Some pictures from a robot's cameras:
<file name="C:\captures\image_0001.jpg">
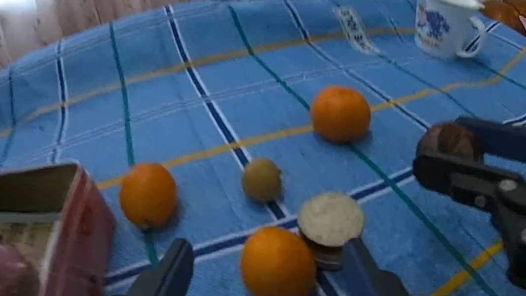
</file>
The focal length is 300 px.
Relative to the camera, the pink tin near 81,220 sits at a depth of one hundred thirty-four millimetres.
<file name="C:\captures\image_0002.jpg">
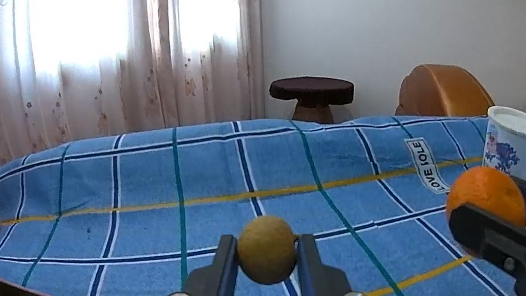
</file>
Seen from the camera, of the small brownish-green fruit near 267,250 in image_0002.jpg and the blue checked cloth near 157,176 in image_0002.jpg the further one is the blue checked cloth.
